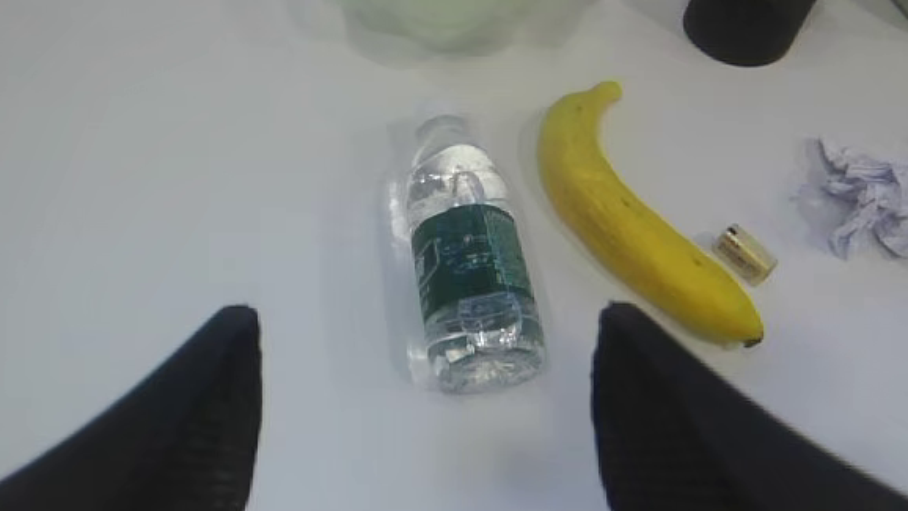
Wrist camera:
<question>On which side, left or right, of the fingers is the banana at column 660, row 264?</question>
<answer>Right.</answer>
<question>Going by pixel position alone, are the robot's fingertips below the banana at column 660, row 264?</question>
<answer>Yes.</answer>
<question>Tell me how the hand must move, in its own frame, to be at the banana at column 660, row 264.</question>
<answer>131 mm to the right; 133 mm down; 272 mm forward.</answer>
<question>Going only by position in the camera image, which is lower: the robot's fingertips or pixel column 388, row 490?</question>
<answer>Pixel column 388, row 490.</answer>
